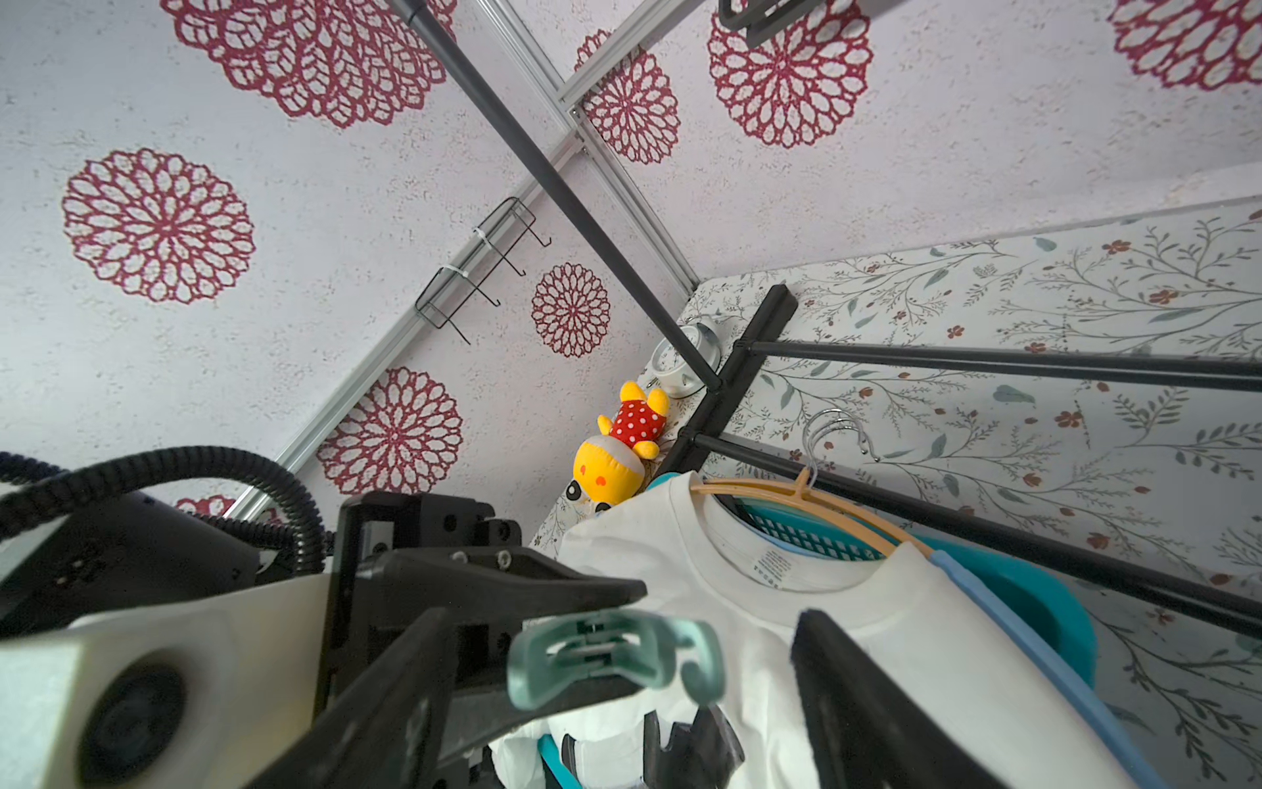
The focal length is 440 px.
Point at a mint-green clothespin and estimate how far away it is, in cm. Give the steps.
Position in the image: (576, 647)
Edge pixels: (508, 661), (721, 654)
Span in pixels = sqrt((721 - 508)^2 + (661 - 654)^2) = 213 px
Physical span: about 5.7 cm
Distance from the camera = focal length * physical span / span in pixels = 440 * 5.7 / 213 = 11.8 cm
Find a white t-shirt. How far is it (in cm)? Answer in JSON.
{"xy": [896, 603], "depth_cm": 25.5}
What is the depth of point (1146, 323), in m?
0.38
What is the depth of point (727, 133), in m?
0.67
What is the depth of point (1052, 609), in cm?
23.3
